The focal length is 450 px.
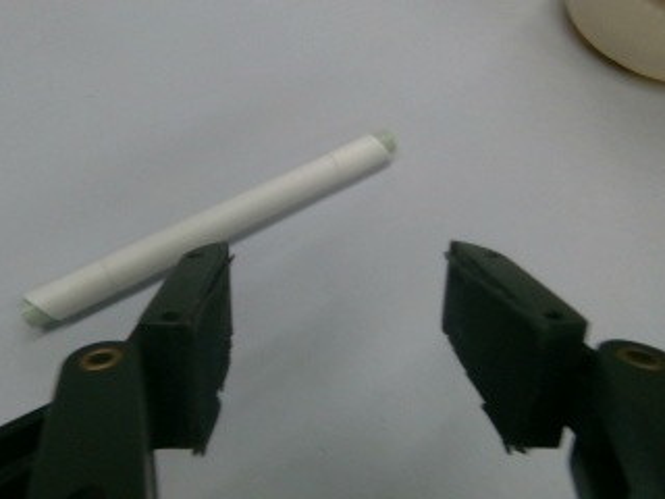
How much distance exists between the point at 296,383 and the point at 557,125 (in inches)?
6.35

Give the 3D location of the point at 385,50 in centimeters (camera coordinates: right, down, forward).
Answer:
(2.5, -9.5, 22.0)

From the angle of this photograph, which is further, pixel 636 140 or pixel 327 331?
pixel 636 140

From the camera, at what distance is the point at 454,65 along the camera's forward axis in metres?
0.220

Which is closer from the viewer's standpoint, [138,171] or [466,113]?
[138,171]

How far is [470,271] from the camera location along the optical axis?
0.092m

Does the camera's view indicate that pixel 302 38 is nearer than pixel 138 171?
No

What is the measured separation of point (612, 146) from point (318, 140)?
0.128 m

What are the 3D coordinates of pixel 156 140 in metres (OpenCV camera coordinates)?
(-0.074, -0.046, 0.183)

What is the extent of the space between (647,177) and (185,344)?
0.685 ft

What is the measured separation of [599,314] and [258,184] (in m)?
0.135

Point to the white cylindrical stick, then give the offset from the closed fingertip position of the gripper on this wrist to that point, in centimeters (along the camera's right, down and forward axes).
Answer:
(208,227), offset (-4.3, -1.5, 4.3)

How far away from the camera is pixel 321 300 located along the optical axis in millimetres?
161

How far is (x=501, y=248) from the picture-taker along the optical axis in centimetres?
17.8

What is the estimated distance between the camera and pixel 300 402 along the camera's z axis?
145mm

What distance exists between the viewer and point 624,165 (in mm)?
203

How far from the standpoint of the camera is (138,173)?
6.89 inches

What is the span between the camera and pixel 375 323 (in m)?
0.159
